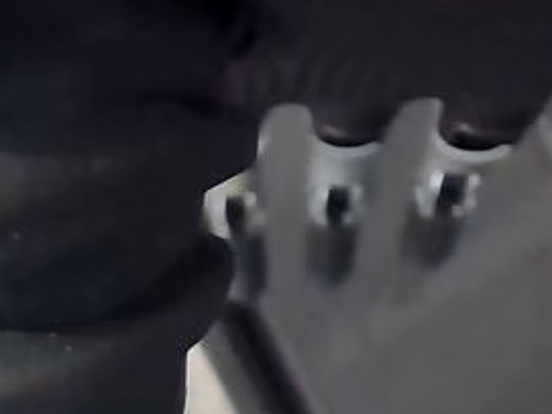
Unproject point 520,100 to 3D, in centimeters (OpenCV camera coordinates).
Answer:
(4.1, -1.7, 10.6)

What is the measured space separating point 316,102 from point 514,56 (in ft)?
0.098

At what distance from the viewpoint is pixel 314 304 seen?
331 millimetres

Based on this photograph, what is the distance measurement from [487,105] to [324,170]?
0.046 meters

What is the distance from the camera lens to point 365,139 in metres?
0.124

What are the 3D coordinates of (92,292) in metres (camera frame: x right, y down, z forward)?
(-0.016, 0.008, 0.055)

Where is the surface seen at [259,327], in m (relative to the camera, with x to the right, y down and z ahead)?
(-0.008, 0.061, 0.309)

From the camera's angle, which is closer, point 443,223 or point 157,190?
point 157,190

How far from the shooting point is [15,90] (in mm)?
47

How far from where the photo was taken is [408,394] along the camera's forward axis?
0.341m

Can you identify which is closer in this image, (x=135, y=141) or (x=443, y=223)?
(x=135, y=141)

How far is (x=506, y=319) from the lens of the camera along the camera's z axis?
404 millimetres

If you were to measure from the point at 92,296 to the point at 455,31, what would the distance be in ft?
0.188

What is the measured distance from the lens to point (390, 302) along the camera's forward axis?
35.8 centimetres

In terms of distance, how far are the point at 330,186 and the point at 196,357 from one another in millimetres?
163

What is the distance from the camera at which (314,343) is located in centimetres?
32.2

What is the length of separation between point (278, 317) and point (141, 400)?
0.847ft

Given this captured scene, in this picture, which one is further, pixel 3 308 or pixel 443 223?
pixel 443 223

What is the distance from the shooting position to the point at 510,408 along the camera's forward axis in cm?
37.6

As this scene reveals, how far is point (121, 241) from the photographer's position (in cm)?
5.5
